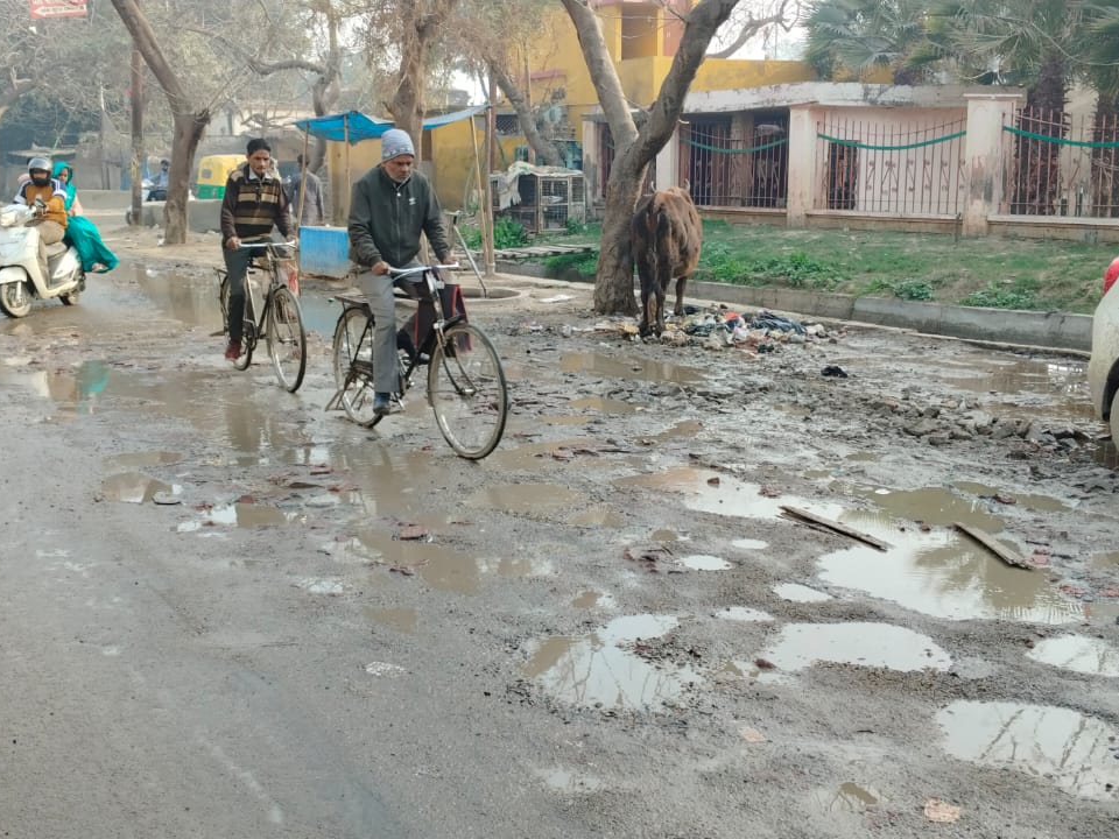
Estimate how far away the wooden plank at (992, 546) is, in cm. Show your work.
Edges: (952, 524), (1033, 569)
Real size ≈ 40.7 cm
Apparent size = √((1033 - 952)² + (569 - 524)²) = 93 px
Focal length ≈ 1460 px
Depth = focal length · real size / apparent size = 1460 · 40.7 / 93 = 638.9 cm
